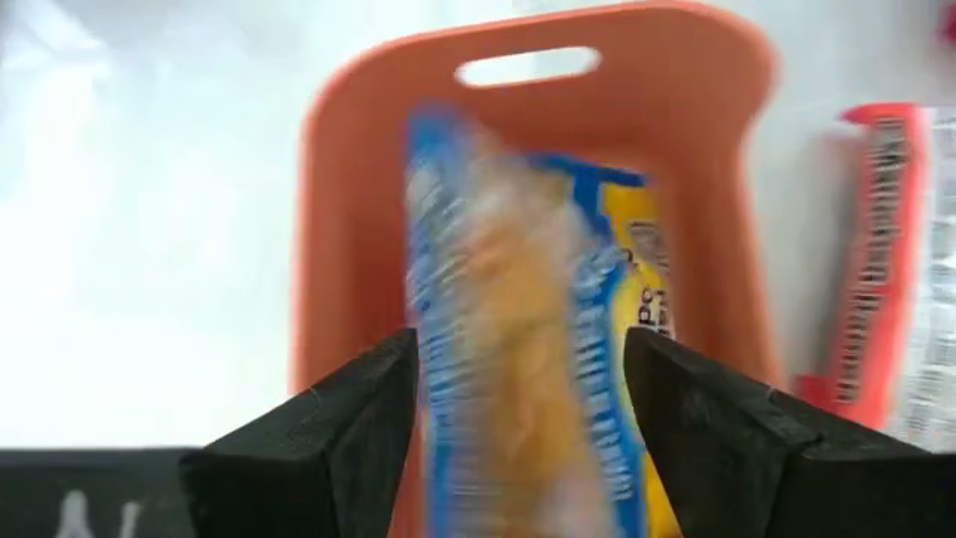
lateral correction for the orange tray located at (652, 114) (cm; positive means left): -5.2
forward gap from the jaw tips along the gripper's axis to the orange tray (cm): 8.9
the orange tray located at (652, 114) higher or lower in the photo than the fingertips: higher
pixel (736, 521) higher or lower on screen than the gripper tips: lower
